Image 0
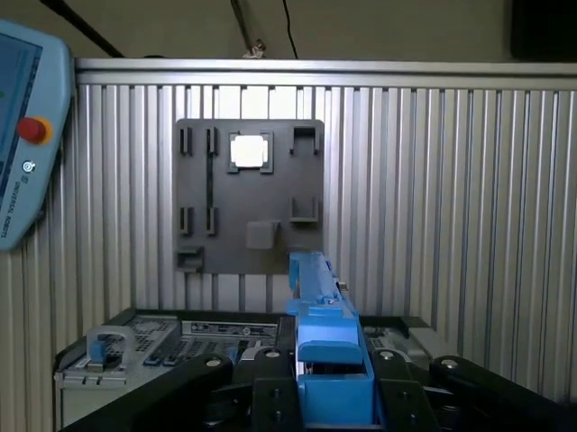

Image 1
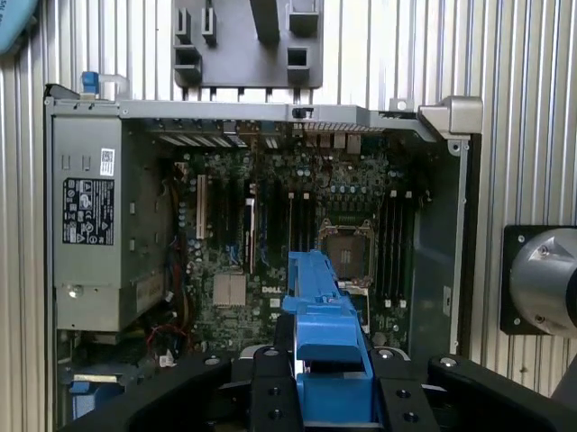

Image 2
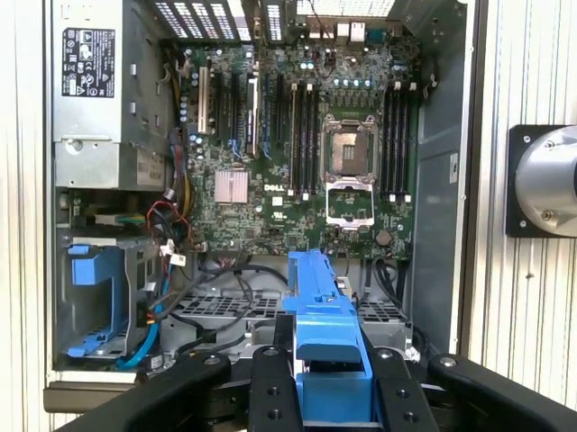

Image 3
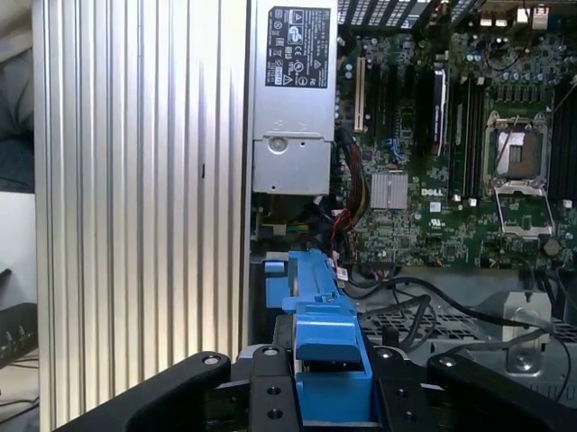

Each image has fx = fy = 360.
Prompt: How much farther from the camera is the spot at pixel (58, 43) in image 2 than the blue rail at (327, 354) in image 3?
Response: 9.1 inches.

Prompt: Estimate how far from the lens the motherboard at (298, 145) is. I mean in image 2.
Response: 19.1 inches.

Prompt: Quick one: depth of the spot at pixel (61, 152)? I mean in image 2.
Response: 13.6 inches.

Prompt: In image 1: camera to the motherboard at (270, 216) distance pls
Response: 19.3 inches.

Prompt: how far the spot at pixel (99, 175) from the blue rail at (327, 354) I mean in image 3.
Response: 18.3 inches.

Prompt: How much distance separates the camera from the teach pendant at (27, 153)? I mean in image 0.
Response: 18.2 inches.

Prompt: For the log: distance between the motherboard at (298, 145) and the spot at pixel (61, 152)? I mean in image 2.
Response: 10.9 inches.

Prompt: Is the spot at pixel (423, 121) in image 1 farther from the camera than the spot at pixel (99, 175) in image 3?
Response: No.

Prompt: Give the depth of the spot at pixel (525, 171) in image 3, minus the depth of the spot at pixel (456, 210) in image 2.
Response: 3.1 inches.

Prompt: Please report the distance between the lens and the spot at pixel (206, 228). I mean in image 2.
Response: 19.6 inches.

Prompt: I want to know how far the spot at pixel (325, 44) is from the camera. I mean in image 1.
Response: 19.6 inches.

